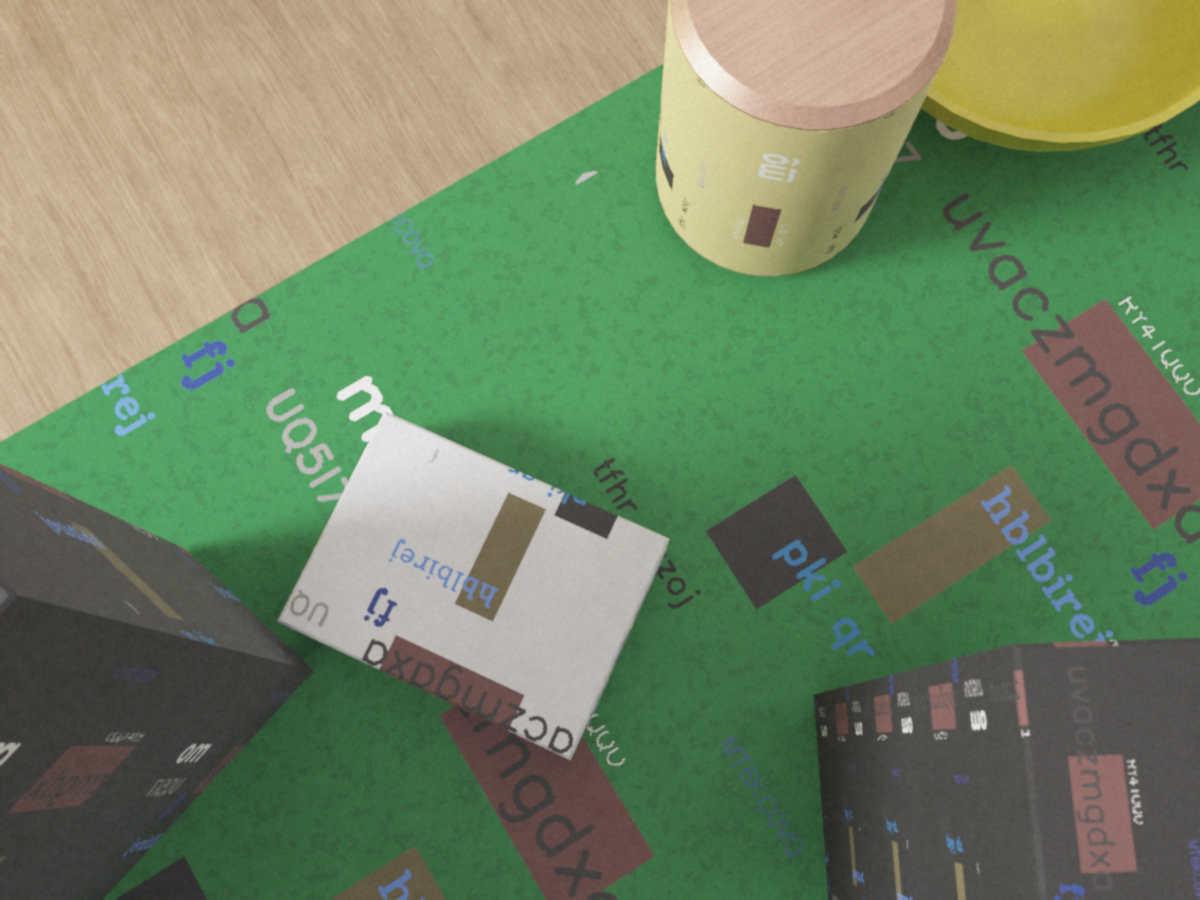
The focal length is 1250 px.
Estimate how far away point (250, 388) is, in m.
0.412
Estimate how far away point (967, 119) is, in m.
0.382
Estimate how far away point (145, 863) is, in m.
0.378
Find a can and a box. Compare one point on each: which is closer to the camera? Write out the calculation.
Can: at (788, 120), depth: about 31.5 cm
Box: at (476, 584), depth: about 36.9 cm
Depths: 31.5 < 36.9
Answer: can
